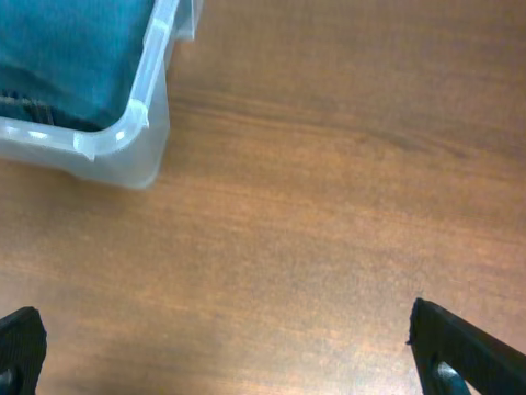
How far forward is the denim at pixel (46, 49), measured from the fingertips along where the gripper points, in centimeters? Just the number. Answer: 20.5
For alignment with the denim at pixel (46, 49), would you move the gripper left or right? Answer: left
